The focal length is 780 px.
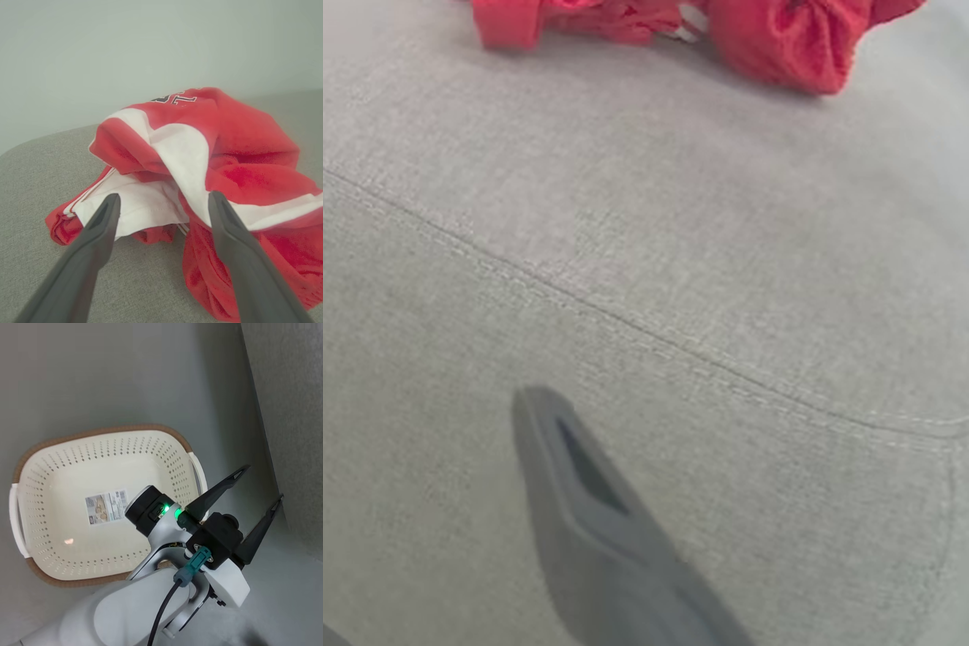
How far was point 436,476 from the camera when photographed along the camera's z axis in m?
0.29

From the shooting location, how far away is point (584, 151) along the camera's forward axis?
32.3 centimetres

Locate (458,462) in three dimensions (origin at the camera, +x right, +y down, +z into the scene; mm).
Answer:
(-66, 52, 282)

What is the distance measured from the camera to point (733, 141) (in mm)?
366

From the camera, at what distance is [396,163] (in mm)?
288

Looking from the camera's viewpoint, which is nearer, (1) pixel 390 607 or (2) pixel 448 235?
(2) pixel 448 235

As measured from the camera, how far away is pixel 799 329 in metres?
0.29

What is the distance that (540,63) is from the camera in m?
0.36

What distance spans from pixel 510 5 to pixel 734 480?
0.719 feet

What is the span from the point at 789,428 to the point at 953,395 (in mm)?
64

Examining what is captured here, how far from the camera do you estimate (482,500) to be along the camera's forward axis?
0.28m

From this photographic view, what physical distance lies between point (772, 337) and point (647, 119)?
4.82 inches

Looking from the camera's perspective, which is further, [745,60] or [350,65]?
[745,60]

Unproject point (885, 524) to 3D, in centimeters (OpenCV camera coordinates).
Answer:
(7.1, 6.3, 28.2)

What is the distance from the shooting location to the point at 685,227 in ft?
1.00

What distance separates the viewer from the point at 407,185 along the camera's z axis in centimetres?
28.3

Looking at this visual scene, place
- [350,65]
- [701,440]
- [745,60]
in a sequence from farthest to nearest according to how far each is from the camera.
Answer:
[745,60], [350,65], [701,440]

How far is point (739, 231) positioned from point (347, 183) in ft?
0.48

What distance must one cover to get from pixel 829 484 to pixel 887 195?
15.5cm

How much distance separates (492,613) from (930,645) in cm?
15.0

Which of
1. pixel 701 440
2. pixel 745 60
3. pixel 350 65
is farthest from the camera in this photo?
pixel 745 60

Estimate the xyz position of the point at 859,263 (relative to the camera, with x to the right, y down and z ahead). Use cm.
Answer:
(7.4, -2.3, 32.7)

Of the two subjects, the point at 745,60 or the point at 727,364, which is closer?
the point at 727,364
